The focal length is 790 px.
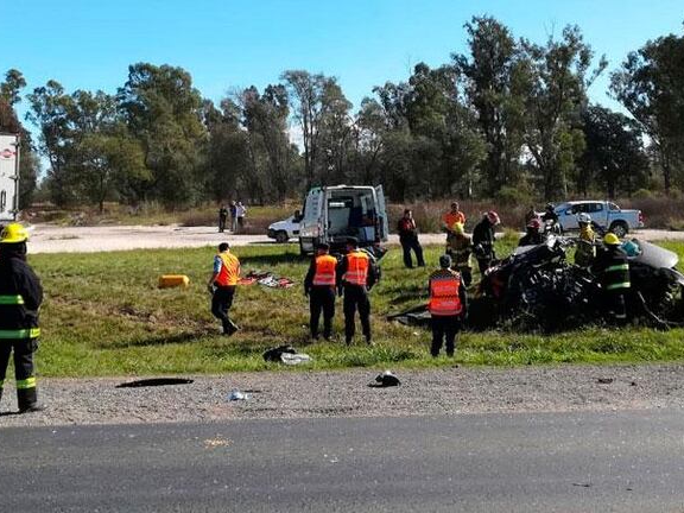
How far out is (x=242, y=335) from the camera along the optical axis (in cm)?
1450

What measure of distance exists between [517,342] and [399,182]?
49.4 metres

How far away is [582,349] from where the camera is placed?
492 inches

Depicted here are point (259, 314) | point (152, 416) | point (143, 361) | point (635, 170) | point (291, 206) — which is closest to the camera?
point (152, 416)

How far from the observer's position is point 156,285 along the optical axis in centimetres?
1856

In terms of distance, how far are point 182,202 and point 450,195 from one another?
24.6 metres

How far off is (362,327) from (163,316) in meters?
4.69

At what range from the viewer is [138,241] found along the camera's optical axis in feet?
111

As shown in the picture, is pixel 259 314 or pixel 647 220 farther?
pixel 647 220

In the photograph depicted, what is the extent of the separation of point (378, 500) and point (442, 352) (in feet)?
25.4

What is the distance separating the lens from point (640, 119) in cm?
6727

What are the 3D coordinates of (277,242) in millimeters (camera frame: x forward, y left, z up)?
(32290, 2670, 562)

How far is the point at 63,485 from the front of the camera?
5.08m

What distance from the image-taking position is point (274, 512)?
460 cm

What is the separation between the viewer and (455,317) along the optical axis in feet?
38.9

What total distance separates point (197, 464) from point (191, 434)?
37.4 inches

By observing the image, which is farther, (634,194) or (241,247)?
(634,194)

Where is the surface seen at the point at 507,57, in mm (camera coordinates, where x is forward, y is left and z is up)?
(62307, -12974, 15608)

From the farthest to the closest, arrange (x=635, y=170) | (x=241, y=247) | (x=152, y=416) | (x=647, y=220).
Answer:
(x=635, y=170) > (x=647, y=220) > (x=241, y=247) > (x=152, y=416)

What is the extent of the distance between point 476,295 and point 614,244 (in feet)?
9.47

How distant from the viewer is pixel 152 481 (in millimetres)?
5165

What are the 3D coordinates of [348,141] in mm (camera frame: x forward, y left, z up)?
(65522, -529, 9539)
